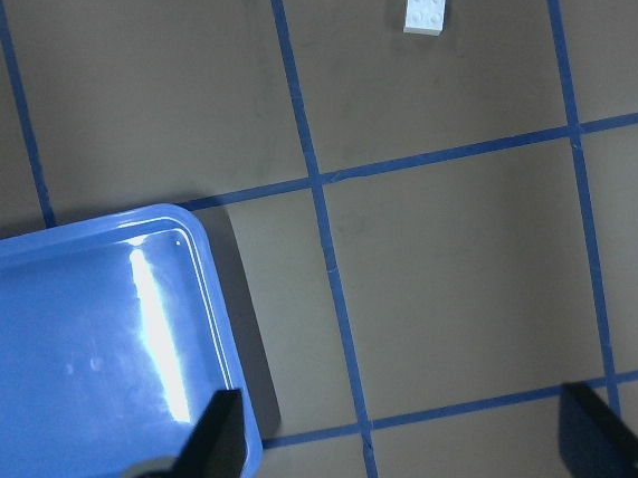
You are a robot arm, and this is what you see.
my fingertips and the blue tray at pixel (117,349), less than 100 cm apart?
Yes.
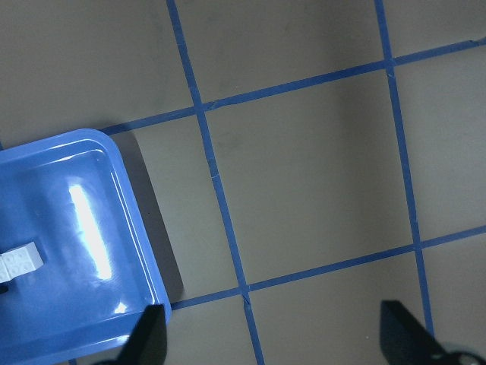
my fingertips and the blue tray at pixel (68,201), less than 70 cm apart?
Yes.
